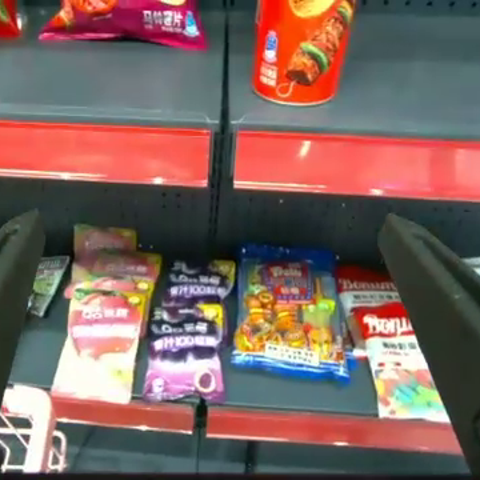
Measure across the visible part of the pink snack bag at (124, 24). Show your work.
Real size: about 15.4 cm
Opposite edges: (47, 24), (200, 24)
Size in the image = 200 - 47 = 153 px
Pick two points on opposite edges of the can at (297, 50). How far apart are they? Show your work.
Real size: about 6.2 cm
Opposite edges: (256, 48), (344, 54)
Size in the image = sqrt((344 - 256)^2 + (54 - 48)^2) = 88 px
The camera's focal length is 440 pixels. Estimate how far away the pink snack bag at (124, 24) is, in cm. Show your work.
Depth = focal length * real size / size in the image = 440 * 15.4 / 153 = 44.3 cm
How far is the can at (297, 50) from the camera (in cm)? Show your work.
Depth = focal length * real size / size in the image = 440 * 6.2 / 88 = 31.0 cm
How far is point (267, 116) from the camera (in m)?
0.30
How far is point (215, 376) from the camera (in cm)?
59.4
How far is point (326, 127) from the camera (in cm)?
29.0
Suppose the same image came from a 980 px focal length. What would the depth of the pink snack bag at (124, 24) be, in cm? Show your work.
Depth = focal length * real size / size in the image = 980 * 15.4 / 153 = 98.6 cm
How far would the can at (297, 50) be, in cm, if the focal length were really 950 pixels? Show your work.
Depth = focal length * real size / size in the image = 950 * 6.2 / 88 = 66.9 cm
